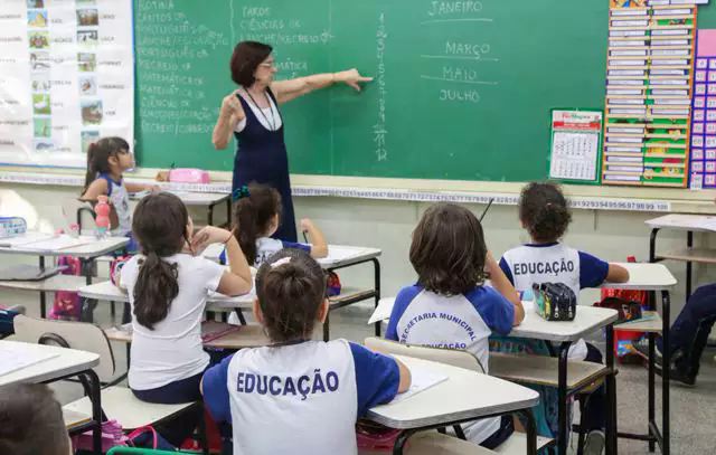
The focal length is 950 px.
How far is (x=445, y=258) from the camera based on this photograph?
9.50 feet

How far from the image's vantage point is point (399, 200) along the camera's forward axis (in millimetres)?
6000

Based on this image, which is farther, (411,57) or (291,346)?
(411,57)

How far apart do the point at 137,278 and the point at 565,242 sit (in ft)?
9.96

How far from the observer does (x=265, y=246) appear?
13.6 ft

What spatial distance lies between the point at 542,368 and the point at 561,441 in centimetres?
28

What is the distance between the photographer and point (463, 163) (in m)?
5.80

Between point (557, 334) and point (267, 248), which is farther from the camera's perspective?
point (267, 248)

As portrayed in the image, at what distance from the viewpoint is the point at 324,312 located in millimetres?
2410

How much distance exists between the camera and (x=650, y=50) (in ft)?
17.1

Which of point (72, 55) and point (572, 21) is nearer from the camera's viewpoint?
point (572, 21)

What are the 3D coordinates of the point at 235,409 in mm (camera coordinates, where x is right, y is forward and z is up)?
(-304, 2346, -452)

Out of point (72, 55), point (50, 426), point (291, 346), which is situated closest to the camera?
point (50, 426)

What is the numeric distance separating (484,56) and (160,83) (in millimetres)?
2376

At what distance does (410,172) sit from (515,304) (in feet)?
9.60

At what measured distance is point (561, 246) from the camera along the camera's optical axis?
362 cm

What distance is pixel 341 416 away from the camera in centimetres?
229

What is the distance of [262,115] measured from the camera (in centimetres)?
555

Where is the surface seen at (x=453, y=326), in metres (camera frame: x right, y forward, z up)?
(0.29, 2.91, -0.31)

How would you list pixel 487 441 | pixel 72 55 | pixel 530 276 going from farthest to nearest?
pixel 72 55
pixel 530 276
pixel 487 441

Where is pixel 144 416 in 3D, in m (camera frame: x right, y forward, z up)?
(-0.70, 3.09, -0.62)

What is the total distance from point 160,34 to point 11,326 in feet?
10.7

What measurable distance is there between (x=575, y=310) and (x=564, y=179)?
2.49 metres
